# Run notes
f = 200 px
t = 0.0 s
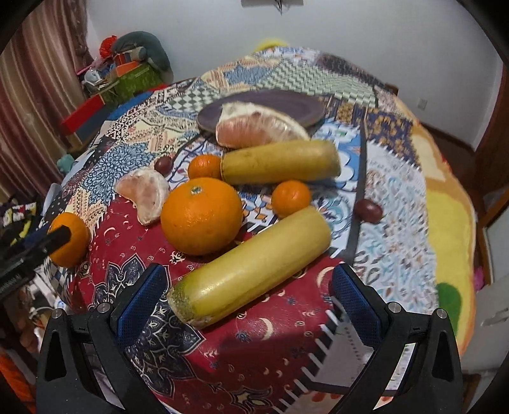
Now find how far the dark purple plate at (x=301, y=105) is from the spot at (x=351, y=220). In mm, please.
211 mm.
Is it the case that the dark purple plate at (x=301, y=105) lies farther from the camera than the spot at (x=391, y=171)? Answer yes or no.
Yes.
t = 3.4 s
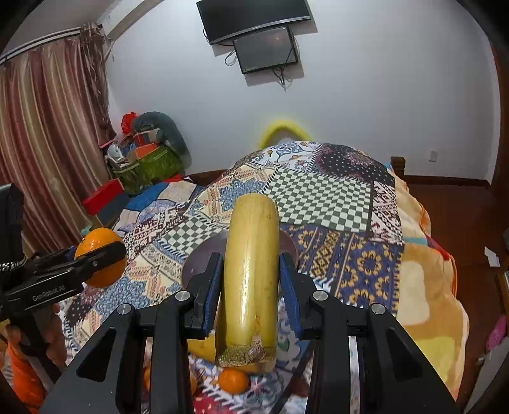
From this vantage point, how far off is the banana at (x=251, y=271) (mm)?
98 mm.
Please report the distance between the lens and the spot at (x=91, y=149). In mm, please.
1323 mm.
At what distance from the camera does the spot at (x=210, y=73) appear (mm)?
1203 mm.
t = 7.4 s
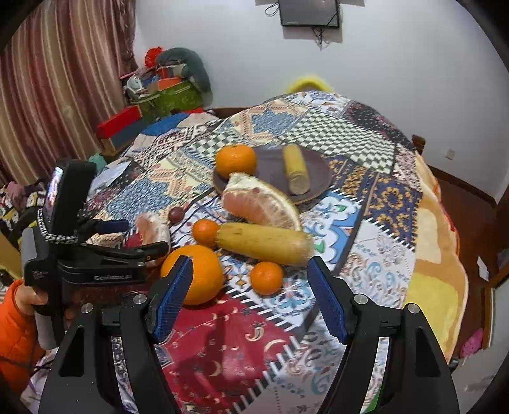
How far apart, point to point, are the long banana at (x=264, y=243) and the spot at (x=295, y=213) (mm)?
51 mm.
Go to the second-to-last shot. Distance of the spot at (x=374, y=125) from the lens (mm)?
1074 mm.
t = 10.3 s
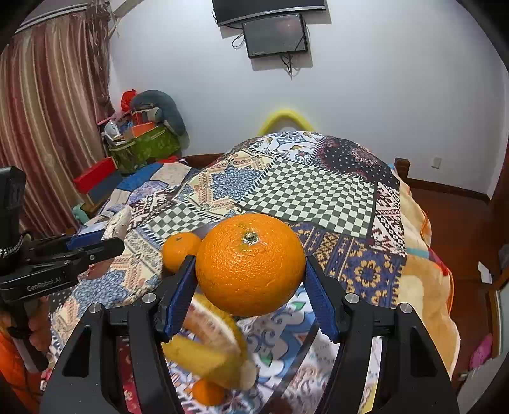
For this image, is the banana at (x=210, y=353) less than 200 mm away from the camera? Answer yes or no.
Yes.
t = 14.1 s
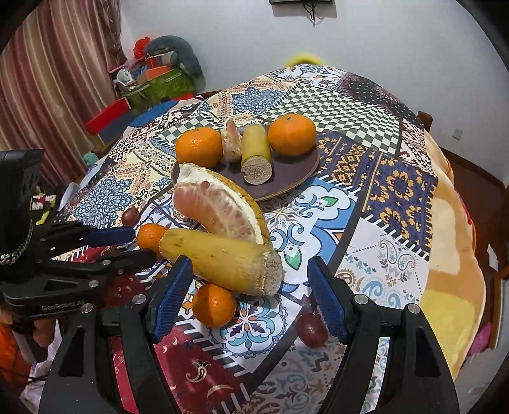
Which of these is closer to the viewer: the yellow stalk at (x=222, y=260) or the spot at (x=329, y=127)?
The yellow stalk at (x=222, y=260).
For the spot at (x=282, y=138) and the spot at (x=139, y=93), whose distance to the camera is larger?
The spot at (x=139, y=93).
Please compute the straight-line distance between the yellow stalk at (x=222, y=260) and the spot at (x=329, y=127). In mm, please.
290 mm.
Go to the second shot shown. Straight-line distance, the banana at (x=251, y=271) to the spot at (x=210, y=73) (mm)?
1562 mm.
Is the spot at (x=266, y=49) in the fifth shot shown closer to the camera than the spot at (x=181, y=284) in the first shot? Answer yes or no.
No.
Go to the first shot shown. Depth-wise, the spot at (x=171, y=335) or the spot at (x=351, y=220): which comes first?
The spot at (x=171, y=335).
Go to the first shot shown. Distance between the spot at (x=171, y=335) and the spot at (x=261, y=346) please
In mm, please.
59 mm.
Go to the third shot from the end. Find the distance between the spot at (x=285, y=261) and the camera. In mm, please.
176 mm.
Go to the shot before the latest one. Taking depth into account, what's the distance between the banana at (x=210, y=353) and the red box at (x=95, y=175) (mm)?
1155 mm.
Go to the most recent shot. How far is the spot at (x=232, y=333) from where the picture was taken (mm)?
123 mm.
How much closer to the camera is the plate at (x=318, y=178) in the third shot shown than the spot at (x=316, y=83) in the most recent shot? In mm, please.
119 mm.
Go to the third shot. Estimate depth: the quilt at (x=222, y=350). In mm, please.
136 mm.
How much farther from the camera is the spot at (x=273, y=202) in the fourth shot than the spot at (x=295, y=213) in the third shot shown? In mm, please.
191 mm.
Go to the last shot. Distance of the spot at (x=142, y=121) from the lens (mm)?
839 mm.
